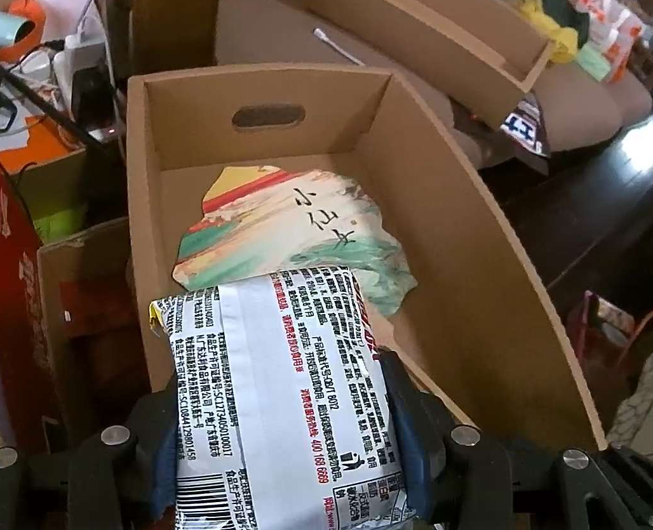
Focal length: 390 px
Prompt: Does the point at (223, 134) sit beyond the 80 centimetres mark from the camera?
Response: no

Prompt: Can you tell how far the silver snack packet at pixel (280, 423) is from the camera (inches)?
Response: 3.4 inches

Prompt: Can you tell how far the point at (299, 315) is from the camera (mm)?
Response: 105 millimetres

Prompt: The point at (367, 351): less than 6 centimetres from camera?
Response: no

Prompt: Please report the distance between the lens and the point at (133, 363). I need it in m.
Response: 0.327 metres

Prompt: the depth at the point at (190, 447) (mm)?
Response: 80 millimetres

